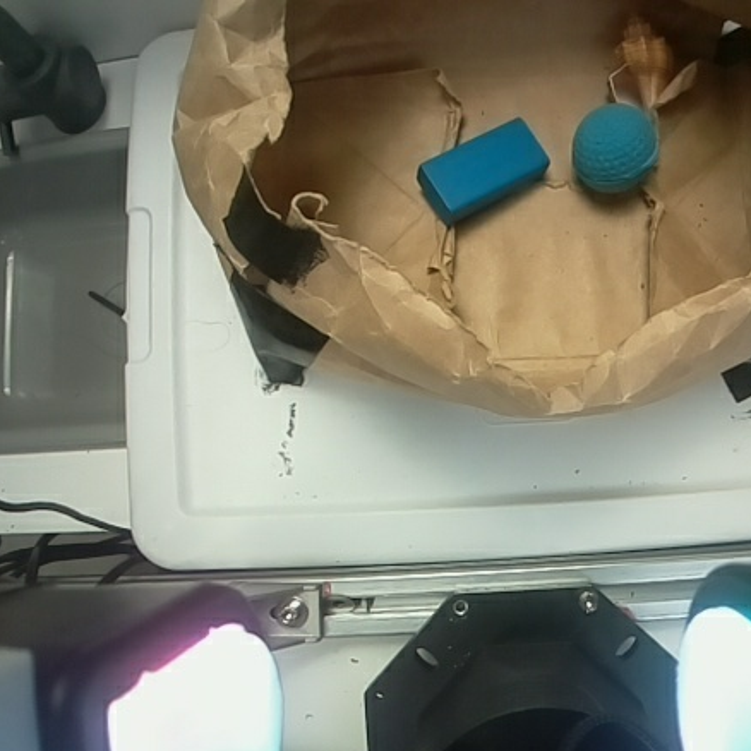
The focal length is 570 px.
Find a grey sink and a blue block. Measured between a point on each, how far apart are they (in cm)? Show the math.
Grey sink: pixel (24, 290), depth ~ 29.9 cm
Blue block: pixel (480, 170), depth ~ 27.4 cm
Offset in the image plane ~ 25.8 cm
Depth offset = 29.9 - 27.4 = 2.5 cm
Straight-line distance = sqrt(offset in the image plane**2 + depth offset**2) = sqrt(25.8**2 + 2.5**2) = 25.9 cm
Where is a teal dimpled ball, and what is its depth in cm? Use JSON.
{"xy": [616, 148], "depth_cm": 25.8}
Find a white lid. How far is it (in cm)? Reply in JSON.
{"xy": [503, 474], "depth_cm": 28.0}
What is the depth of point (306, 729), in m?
0.276
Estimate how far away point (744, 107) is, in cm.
28.0
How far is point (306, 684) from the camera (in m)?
0.277
